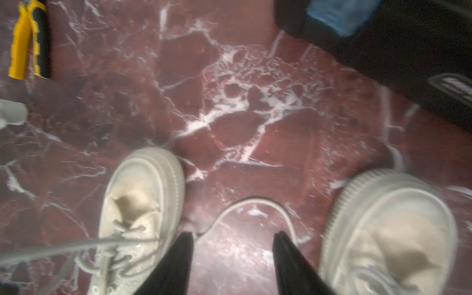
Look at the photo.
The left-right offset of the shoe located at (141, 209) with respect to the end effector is 12 centimeters left.
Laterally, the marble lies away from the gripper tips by 7 centimeters left.
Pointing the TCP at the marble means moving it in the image up.
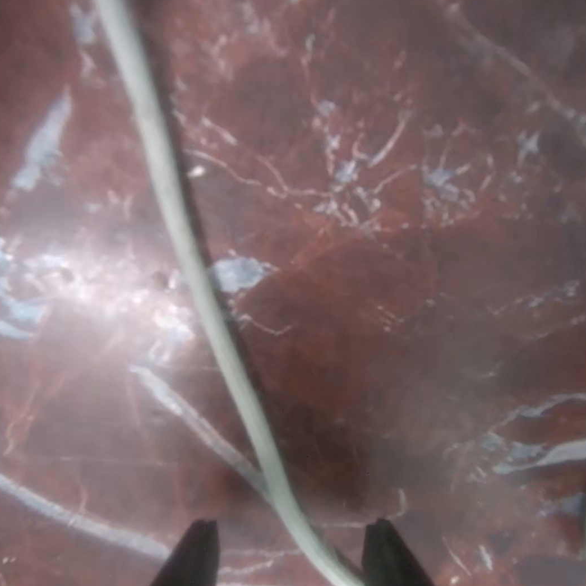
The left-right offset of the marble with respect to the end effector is 5 centimeters right.
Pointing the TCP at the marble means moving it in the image up.
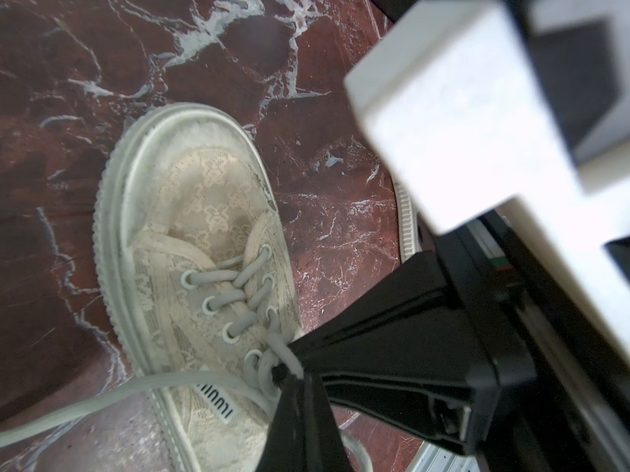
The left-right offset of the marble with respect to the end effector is 14 centimeters left.
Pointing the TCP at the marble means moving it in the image up.
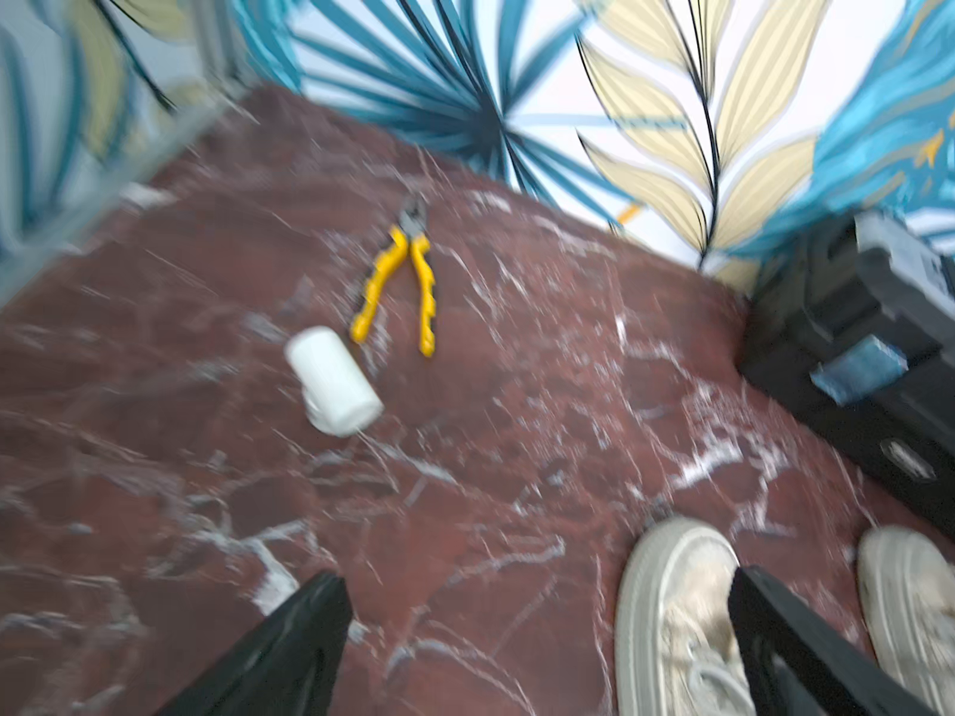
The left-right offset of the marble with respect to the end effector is 23 centimeters left.
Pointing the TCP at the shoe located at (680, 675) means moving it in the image down.
